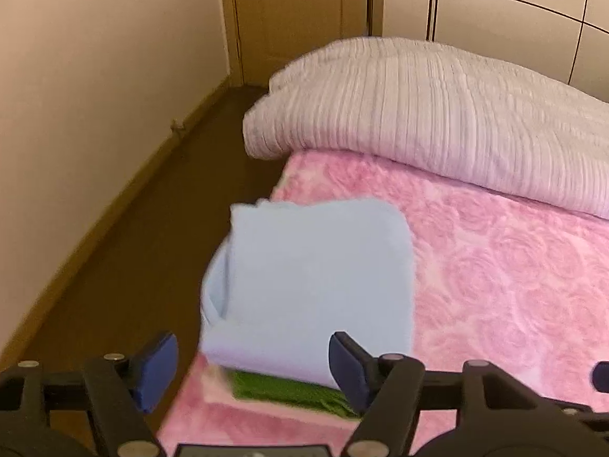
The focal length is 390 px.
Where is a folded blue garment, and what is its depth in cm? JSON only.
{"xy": [314, 287], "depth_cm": 41.3}
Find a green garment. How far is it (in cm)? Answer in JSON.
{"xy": [287, 391], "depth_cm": 39.1}
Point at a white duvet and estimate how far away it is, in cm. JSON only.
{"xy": [472, 130], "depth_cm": 70.7}
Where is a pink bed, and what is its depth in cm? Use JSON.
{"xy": [524, 298], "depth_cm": 54.9}
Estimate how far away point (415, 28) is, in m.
1.798
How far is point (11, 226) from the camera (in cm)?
106.7
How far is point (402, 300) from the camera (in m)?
0.413
